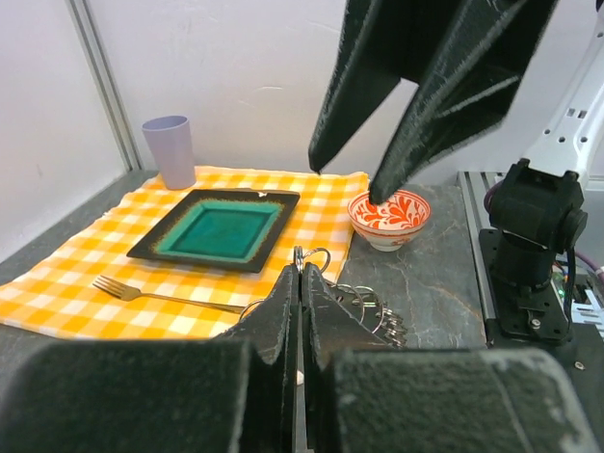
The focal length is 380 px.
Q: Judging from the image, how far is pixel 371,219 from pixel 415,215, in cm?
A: Around 6.6 cm.
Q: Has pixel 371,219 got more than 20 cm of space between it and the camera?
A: yes
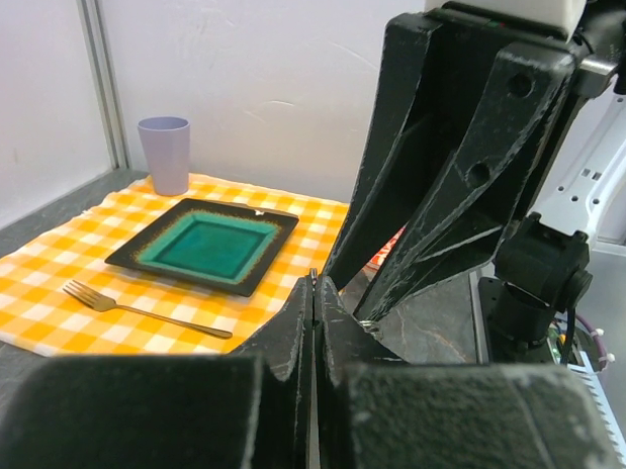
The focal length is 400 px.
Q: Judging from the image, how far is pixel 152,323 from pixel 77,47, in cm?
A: Around 56.7 cm.
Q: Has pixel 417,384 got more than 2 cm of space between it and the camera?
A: yes
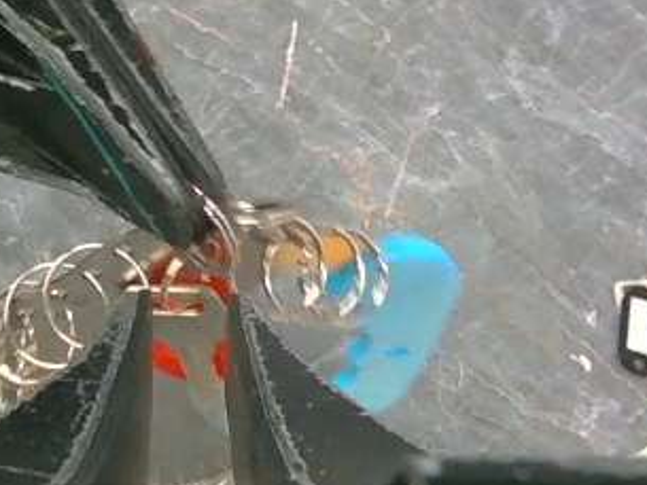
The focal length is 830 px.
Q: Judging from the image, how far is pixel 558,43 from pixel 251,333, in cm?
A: Around 46.4 cm.
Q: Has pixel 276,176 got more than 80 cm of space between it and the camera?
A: no
